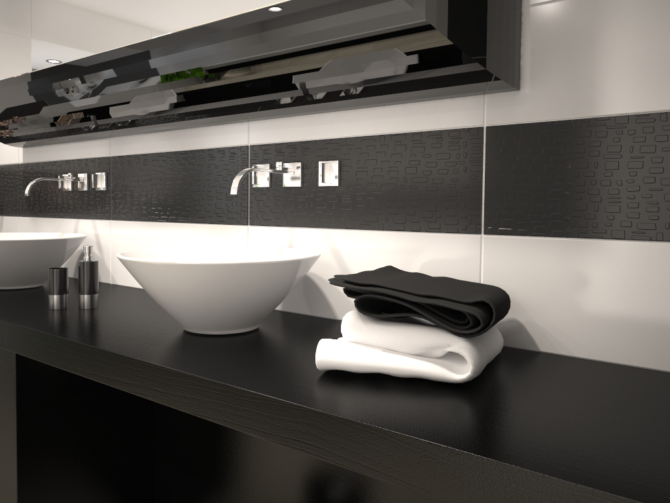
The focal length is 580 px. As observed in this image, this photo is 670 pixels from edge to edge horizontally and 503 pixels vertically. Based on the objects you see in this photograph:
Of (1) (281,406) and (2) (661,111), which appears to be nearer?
(1) (281,406)

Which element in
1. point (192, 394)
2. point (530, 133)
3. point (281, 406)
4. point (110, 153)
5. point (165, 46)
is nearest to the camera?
point (281, 406)

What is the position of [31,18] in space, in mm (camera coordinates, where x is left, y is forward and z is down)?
(1245, 2381, -877)

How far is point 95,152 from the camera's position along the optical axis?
2.60m

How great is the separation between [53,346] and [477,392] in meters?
1.11

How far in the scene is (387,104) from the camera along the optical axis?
5.38 feet

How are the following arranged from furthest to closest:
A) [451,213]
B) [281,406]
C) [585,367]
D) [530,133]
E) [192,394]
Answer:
1. [451,213]
2. [530,133]
3. [585,367]
4. [192,394]
5. [281,406]

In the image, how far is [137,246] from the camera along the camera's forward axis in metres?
2.42

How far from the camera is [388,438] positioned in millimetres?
904

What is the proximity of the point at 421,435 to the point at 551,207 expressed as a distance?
736 mm

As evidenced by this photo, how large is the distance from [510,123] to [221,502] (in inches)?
57.2

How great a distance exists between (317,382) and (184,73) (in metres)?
1.15

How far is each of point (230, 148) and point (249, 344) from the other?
85cm

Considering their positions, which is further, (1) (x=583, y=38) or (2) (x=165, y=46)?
(2) (x=165, y=46)

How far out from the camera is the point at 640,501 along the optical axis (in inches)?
27.2

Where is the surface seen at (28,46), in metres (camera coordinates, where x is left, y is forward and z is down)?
(1.27, 2.40, -0.77)

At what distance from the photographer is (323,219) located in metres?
1.81

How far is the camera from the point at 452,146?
1.54m

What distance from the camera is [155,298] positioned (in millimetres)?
1525

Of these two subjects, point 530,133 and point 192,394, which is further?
point 530,133

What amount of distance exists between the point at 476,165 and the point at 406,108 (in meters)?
0.27

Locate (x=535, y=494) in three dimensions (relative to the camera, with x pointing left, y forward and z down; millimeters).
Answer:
(-265, 766, 345)

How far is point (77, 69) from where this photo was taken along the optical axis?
219 cm
